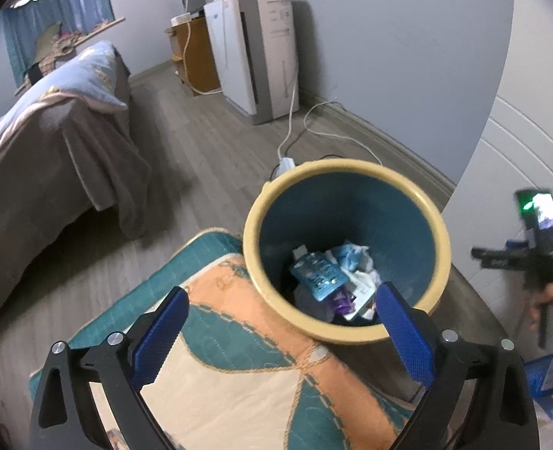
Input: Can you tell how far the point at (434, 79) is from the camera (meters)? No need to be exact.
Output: 0.42m
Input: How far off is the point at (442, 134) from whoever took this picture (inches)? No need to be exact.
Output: 19in
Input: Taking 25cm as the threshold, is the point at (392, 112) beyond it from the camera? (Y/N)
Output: Y
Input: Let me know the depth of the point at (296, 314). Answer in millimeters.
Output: 216mm
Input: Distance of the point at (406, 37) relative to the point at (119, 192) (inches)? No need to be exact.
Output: 35in
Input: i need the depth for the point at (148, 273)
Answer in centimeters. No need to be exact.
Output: 56cm
